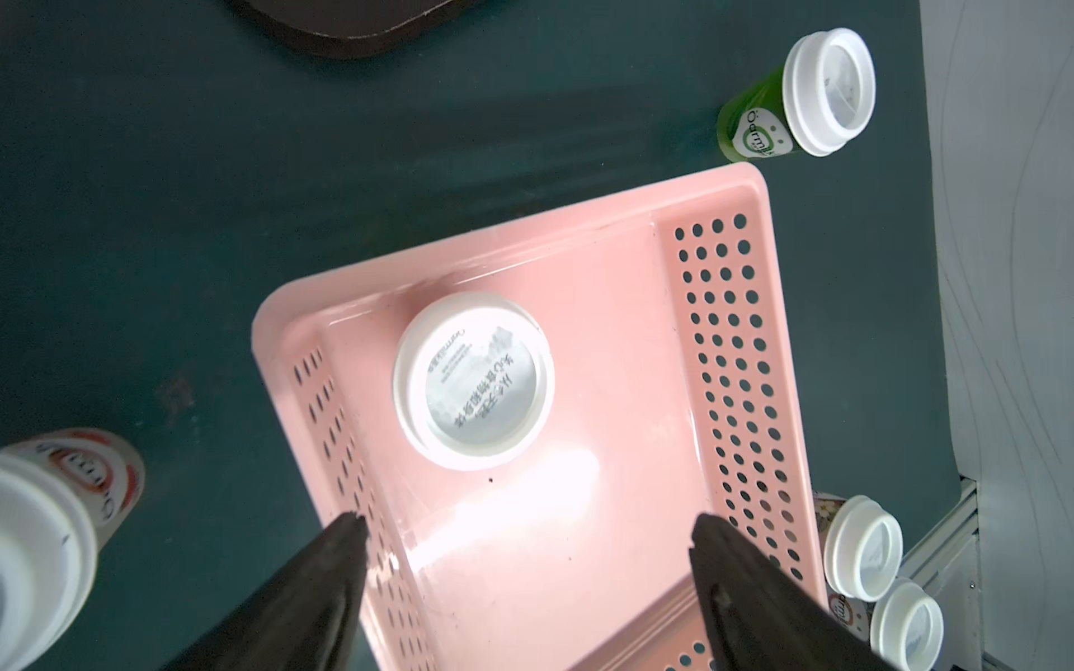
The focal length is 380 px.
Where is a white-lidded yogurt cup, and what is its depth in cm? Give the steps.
Position in the image: (475, 373)
Edges: (473, 292), (473, 469)
Span in pixels = 469 - 292 = 177 px
True span ≈ 6.8 cm
Distance from the camera = focal length × true span / span in pixels = 380 × 6.8 / 177 = 14.6 cm
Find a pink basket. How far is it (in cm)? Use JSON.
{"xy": [531, 562], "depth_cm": 25.3}
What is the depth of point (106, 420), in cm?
16.9
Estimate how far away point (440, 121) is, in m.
0.215
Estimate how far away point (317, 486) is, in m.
0.131
